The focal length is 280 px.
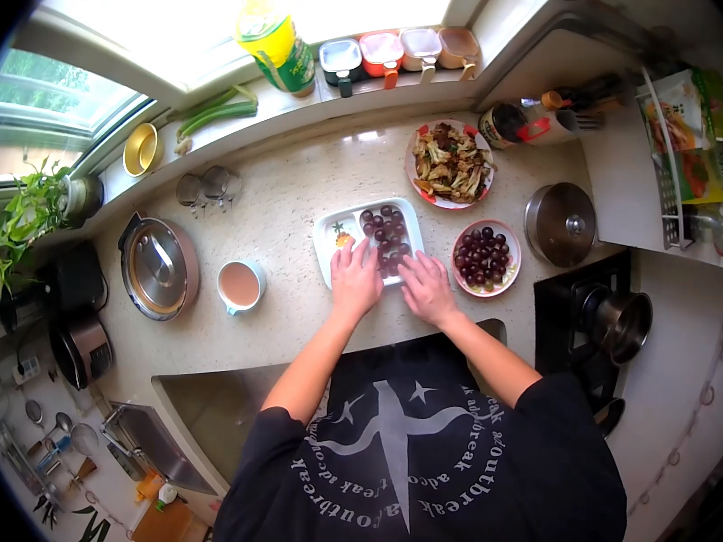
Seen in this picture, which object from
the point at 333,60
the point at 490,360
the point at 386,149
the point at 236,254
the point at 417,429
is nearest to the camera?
the point at 417,429

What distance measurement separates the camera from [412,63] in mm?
384

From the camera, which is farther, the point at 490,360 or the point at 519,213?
the point at 519,213

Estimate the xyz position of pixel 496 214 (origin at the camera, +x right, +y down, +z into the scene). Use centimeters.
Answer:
(32.8, -13.8, 61.7)

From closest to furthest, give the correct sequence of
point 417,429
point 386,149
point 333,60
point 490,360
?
point 417,429
point 333,60
point 490,360
point 386,149

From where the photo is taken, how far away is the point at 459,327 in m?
0.52

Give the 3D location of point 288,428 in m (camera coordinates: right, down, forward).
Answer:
(-0.105, 0.222, 0.340)

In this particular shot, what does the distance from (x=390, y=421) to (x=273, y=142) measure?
1.896ft

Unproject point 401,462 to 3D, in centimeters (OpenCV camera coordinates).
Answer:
(4.0, 20.7, 24.7)

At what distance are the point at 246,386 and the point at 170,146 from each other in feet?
5.19

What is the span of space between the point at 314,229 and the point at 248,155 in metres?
0.24

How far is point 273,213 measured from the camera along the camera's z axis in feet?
2.06

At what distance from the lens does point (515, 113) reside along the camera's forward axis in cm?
40.2

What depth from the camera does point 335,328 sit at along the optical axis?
48.8cm

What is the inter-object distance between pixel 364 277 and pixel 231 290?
1.072ft

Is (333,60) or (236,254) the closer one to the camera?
(333,60)

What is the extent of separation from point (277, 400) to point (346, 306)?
21.3cm

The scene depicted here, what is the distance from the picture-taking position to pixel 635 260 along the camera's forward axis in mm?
593

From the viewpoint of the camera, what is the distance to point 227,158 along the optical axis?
0.57m

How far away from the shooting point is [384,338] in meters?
0.67

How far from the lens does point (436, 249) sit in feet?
2.08

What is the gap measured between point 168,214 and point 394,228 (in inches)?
24.53
